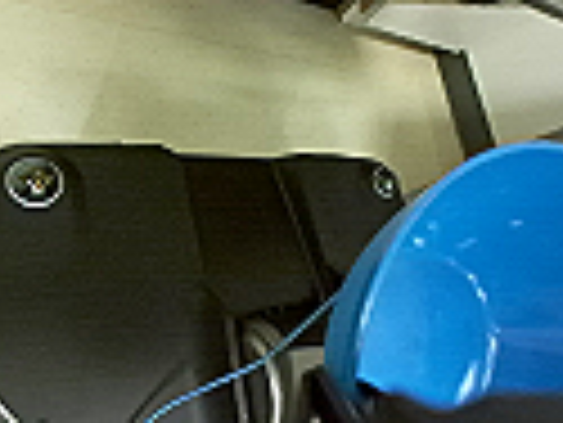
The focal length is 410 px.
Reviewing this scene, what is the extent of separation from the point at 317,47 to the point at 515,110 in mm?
676

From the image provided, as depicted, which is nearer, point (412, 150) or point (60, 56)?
point (60, 56)

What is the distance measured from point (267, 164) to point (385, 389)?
1.679ft

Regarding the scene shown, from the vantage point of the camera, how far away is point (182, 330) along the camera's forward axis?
1.437ft

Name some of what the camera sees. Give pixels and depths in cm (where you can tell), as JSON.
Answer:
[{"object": "blue bowl", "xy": [520, 281], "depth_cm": 19.6}, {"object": "thin blue wire", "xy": [254, 366]}]

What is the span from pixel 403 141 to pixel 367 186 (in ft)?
2.153

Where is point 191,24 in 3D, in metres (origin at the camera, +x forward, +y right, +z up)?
(0.967, -0.216, 0.448)

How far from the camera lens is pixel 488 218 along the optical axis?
0.596 ft

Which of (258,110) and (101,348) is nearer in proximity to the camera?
(101,348)

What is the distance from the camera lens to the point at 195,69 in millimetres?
939

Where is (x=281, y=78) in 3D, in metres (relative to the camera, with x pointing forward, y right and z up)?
(1.081, -0.001, 0.352)

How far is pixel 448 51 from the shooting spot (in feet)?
4.886

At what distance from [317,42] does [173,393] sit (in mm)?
1059

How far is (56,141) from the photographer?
2.393 ft

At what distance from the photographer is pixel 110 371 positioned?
40.1 cm

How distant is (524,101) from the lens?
131.5 centimetres

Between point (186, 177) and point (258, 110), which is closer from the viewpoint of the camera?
point (186, 177)

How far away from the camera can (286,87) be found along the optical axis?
108.0 cm
